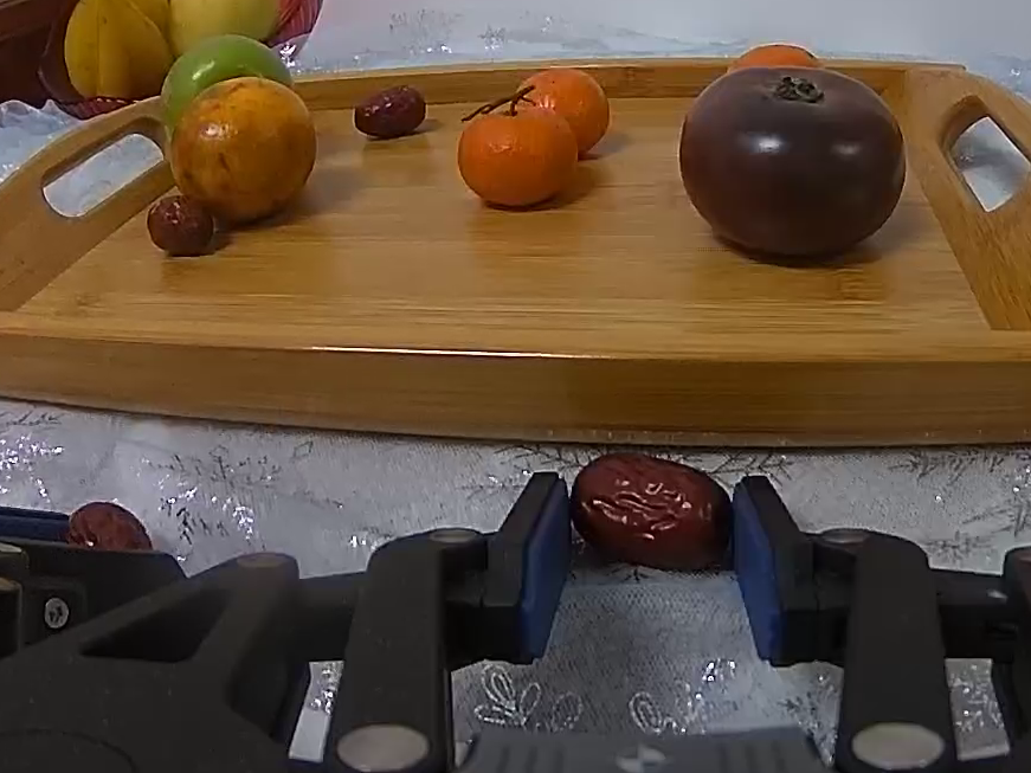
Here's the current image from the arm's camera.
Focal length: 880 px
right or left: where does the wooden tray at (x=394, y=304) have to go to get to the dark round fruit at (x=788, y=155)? right
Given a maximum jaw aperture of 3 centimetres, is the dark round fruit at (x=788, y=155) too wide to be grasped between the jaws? yep
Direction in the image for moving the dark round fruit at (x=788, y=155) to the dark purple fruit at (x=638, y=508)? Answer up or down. down
